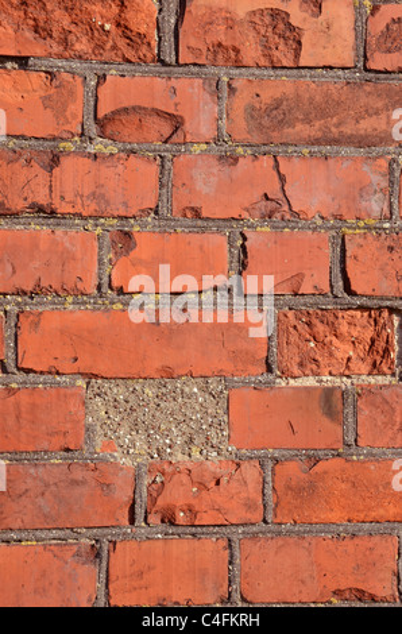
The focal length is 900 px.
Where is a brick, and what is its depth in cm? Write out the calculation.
Position in the image: (136, 346)
Endpoints: (20, 340), (266, 351)
Size in the image = √((266 - 20)² + (351 - 340)²) = 246 px
Real size ≈ 22.3 cm
Depth = focal length × real size / size in the image = 900 × 22.3 / 246 = 81.6 cm
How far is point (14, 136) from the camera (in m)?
0.81
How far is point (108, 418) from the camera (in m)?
0.81
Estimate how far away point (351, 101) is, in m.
0.82
